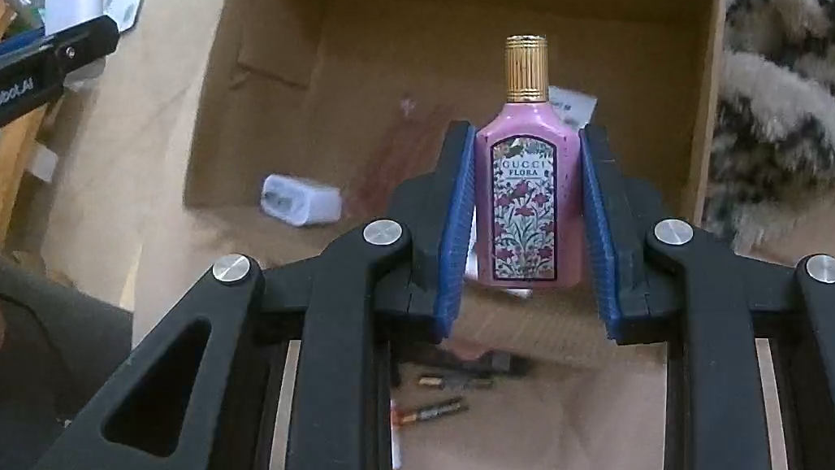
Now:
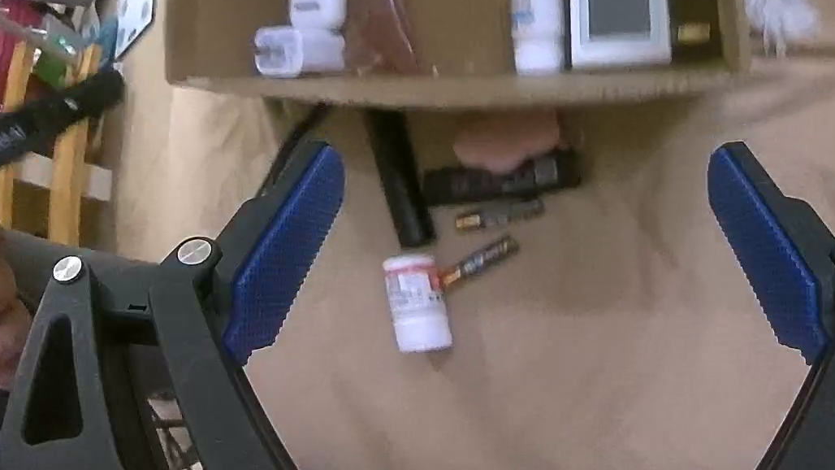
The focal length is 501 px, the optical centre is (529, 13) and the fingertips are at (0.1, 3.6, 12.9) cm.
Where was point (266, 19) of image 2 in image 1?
[277, 165]
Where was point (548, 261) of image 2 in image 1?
[489, 424]
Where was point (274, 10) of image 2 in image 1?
[283, 154]
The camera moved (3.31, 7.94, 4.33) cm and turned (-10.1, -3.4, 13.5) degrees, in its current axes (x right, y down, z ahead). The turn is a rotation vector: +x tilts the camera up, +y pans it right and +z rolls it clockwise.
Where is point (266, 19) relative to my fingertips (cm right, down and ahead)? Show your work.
In image 1: (277, 165)
Lens distortion: too large to triangulate
Depth ≈ 30.0 cm
Right of the camera ≈ -17.4 cm
Down from the camera ≈ 0.4 cm
From the fingertips = (right, down, depth) - fingertips = (-17.4, 0.4, 30.0) - (0.1, 3.6, 12.9) = (-17.5, -3.2, 17.1) cm
Would closing now pinch that exact spot? no
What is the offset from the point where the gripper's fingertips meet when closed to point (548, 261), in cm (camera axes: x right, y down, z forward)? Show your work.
In image 1: (489, 424)
Lens distortion: too large to triangulate
Depth ≈ 21.2 cm
Right of the camera ≈ 0.9 cm
Down from the camera ≈ 11.5 cm
From the fingertips = (right, down, depth) - fingertips = (0.9, 11.5, 21.2) - (0.1, 3.6, 12.9) = (0.8, 7.9, 8.3) cm
Would closing now pinch that exact spot? no
